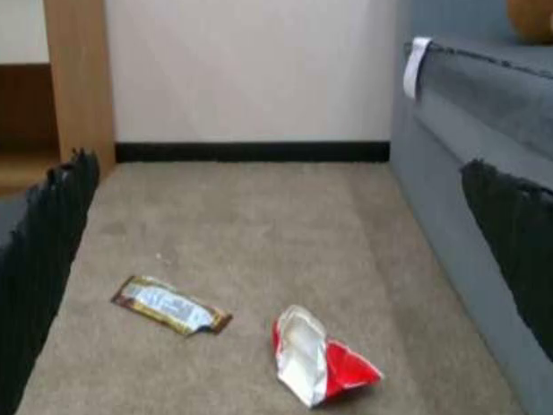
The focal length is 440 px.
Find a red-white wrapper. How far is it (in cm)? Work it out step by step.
Position in the image: (317, 367)
Opposite edges: (293, 392), (335, 341)
Span in the image = √((335 − 293)² + (392 − 341)²) = 66 px
Actual span ≈ 8.7 cm
Distance from the camera = focal length × actual span ÷ span in the image = 440 × 8.7 ÷ 66 = 58.0 cm
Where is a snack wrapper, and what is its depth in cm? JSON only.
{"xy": [143, 295], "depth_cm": 75.1}
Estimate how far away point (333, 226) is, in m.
0.975
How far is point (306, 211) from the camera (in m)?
1.038
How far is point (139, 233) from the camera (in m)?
0.966
